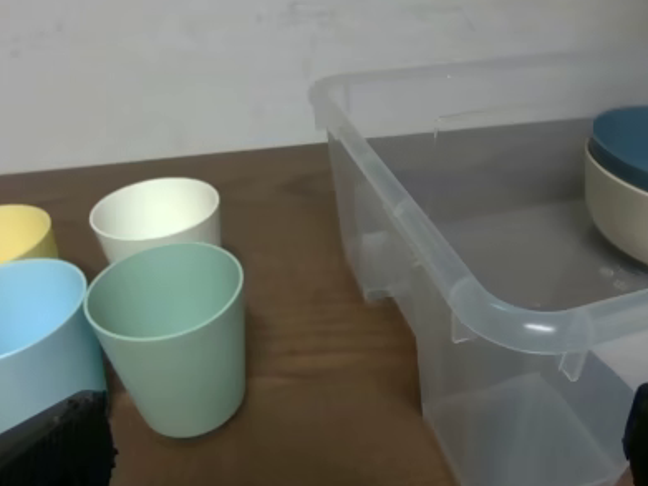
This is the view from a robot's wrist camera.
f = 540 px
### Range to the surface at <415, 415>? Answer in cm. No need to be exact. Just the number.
30

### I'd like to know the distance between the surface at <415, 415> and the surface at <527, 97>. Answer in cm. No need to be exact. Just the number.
26

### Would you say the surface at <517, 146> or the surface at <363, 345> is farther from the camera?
surface at <517, 146>

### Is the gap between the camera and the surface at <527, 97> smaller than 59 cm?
yes

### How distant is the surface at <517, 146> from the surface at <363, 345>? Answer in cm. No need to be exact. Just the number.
21

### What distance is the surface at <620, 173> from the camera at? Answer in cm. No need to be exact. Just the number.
35

